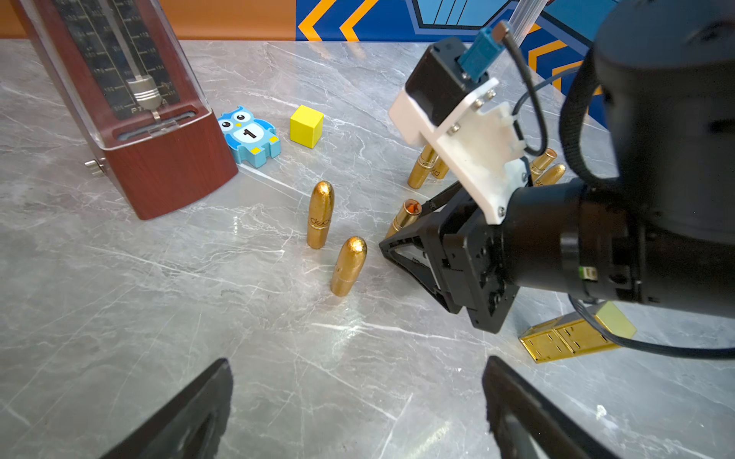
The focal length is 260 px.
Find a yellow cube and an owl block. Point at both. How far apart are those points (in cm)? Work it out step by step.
Yellow cube: at (307, 120), depth ≈ 29.1 cm
Owl block: at (251, 137), depth ≈ 27.3 cm
Offset in the image plane ≈ 6.1 cm
Depth offset = 29.1 − 27.3 = 1.8 cm
Total distance = √(offset in the image plane² + depth offset²) = √(6.1² + 1.8²) = 6.4 cm
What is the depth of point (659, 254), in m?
0.10
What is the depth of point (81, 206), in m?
0.21
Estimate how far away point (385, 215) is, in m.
0.28
